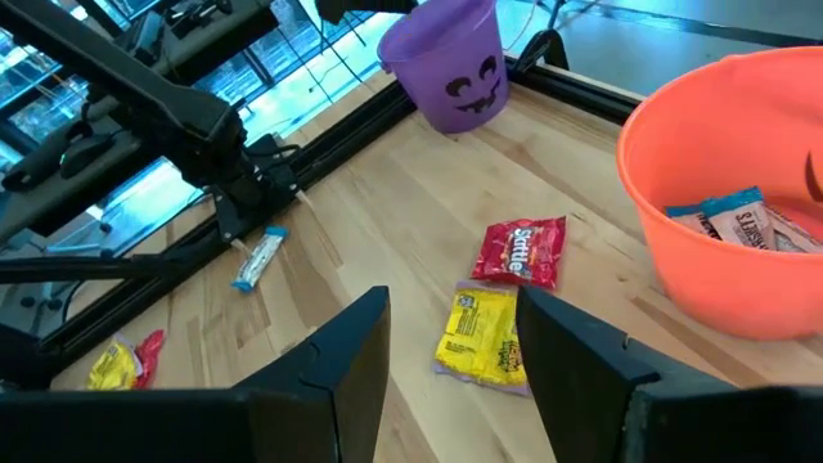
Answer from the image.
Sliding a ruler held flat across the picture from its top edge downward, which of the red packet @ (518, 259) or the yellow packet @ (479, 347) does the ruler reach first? The red packet
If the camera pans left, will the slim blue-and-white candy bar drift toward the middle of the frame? Yes
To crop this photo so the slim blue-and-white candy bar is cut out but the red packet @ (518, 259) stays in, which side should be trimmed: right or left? Left
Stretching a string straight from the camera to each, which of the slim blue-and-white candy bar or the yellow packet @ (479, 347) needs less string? The yellow packet
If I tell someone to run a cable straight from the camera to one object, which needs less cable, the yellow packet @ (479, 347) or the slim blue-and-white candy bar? The yellow packet
